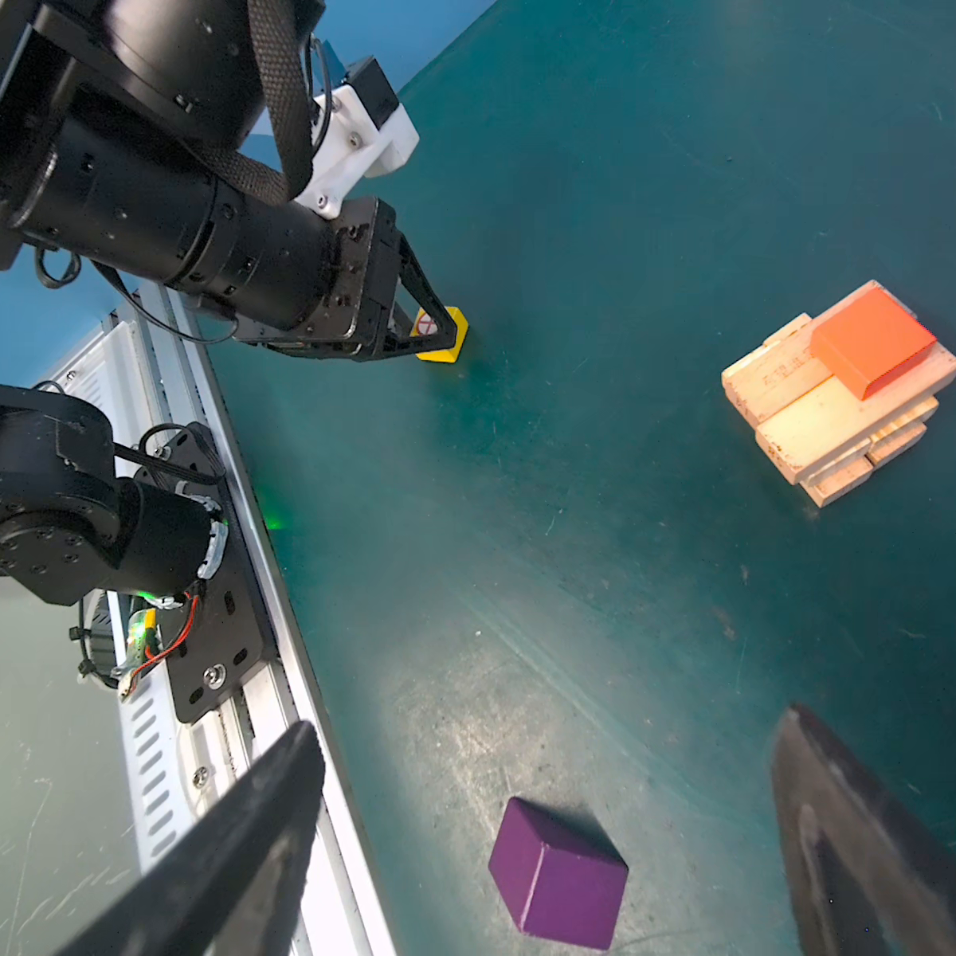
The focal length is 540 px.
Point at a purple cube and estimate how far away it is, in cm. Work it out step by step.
Location: (560, 881)
Edge pixels: (491, 856), (622, 896)
Size in pixels = √((622 - 491)² + (896 - 856)²) = 137 px
Real size ≈ 5.6 cm
Distance from the camera = focal length · real size / size in pixels = 540 · 5.6 / 137 = 22.1 cm
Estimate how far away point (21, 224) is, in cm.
16.6
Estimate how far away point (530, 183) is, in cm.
39.6
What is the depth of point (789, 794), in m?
0.090
